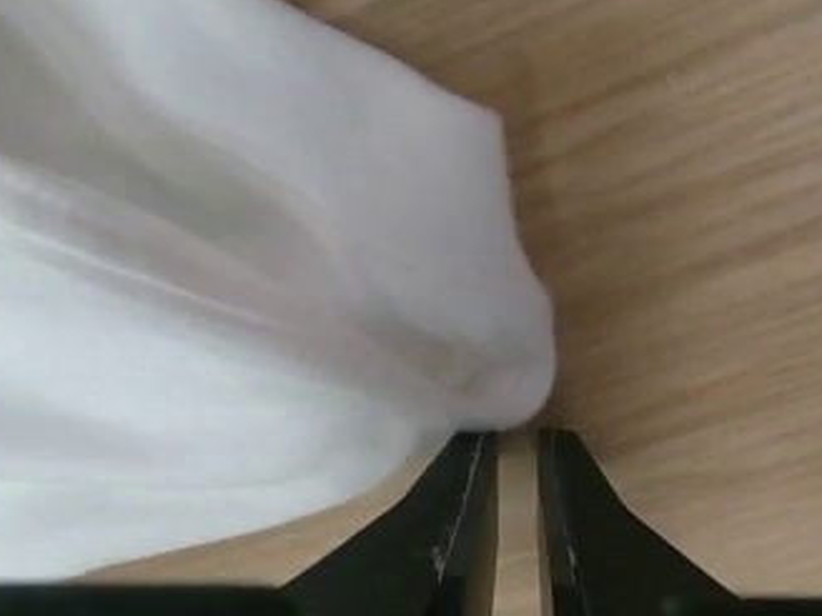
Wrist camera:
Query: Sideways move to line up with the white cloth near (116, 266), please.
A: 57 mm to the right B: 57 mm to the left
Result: B
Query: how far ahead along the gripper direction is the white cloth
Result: 15 mm
